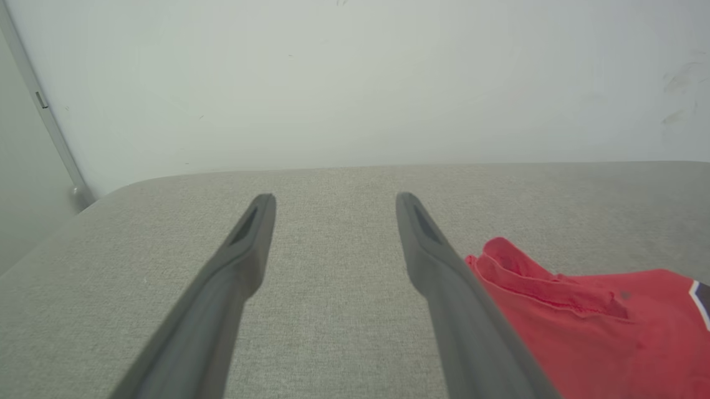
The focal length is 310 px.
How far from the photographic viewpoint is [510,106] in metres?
0.653

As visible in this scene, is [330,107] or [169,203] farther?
[330,107]

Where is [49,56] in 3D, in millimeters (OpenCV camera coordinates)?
(-648, -301, 582)

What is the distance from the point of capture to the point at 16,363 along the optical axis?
0.717 ft

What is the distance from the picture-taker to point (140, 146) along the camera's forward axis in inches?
27.45

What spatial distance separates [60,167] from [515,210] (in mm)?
944

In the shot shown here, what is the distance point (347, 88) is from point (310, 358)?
1.757 ft

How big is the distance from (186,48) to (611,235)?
750 millimetres

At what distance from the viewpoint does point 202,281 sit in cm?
7.0

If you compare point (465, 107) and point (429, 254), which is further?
point (465, 107)

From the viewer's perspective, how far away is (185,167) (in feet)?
2.385

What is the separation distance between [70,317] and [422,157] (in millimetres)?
638

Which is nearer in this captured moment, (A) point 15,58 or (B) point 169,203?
(B) point 169,203

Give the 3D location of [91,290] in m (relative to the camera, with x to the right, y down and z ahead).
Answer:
(-0.249, 0.087, 0.279)

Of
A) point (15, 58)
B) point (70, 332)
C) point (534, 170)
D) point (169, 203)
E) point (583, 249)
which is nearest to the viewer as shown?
point (70, 332)

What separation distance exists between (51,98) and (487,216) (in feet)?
2.998

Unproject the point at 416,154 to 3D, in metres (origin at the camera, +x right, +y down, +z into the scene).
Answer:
(0.142, -0.106, 0.705)

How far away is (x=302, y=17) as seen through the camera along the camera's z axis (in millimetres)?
560

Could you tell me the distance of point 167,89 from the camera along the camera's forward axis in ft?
2.059

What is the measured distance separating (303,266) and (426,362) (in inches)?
5.31

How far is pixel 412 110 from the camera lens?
0.655 meters

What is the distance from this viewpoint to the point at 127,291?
276 mm

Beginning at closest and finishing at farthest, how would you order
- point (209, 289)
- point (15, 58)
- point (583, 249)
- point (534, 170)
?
point (209, 289) < point (583, 249) < point (534, 170) < point (15, 58)
